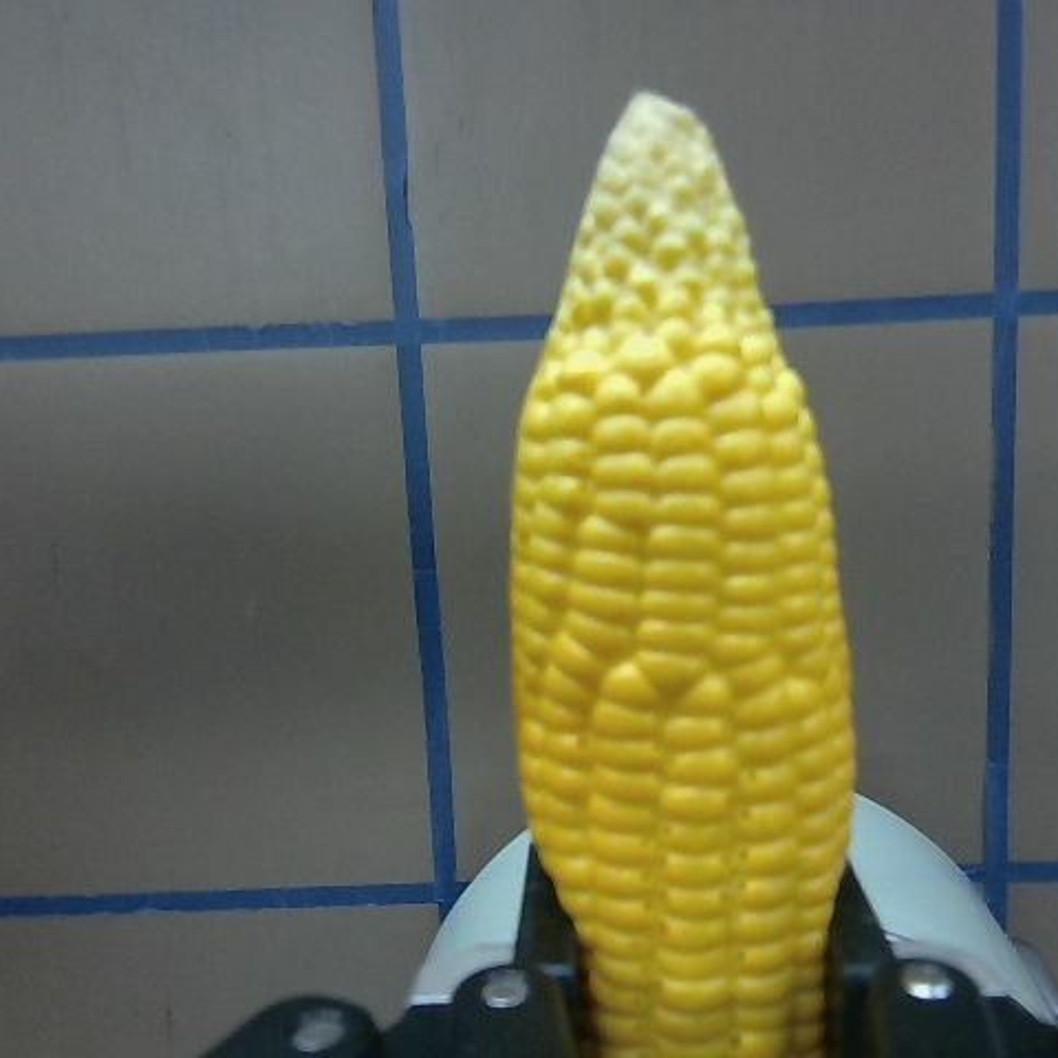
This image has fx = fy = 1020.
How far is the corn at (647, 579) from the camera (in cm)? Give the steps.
Physical size ≈ 3.8 cm
Edges: (511, 586), (835, 570)
Apparent size = sqrt((835 - 511)^2 + (586 - 570)^2) = 324 px
Depth = focal length * physical size / apparent size = 1020 * 3.8 / 324 = 12.0 cm
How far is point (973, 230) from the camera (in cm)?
39.9
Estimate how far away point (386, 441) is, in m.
0.411
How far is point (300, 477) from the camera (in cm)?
41.3
